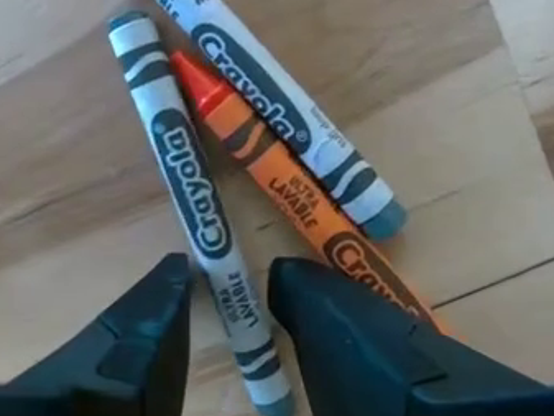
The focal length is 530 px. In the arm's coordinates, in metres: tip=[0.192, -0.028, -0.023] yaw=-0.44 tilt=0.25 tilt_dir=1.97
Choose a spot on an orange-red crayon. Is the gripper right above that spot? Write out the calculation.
Orange-red crayon: at (255, 148)
Spot straight below the gripper: (248, 281)
Error right in the picture ~ 0.002 m
Error up in the picture ~ 0.029 m
Picture right, in the arm's axes = (cos(yaw), sin(yaw)) = (cos(-0.44), sin(-0.44)) = (0.905, -0.426)
Picture up, in the arm's axes = (-sin(yaw), cos(yaw)) = (0.426, 0.905)
Move = error right * picture right + error up * picture up = 0.002 * (0.905, -0.426) + 0.029 * (0.426, 0.905) = (0.014, 0.025) m
Target = tip + move = (0.192, -0.028) + (0.014, 0.025) = (0.206, -0.003) m
Length of the move = sqrt(0.014**2 + 0.025**2) = 0.029 m
Lined up (within 0.02 m)? 0.029 >= 0.02, so no
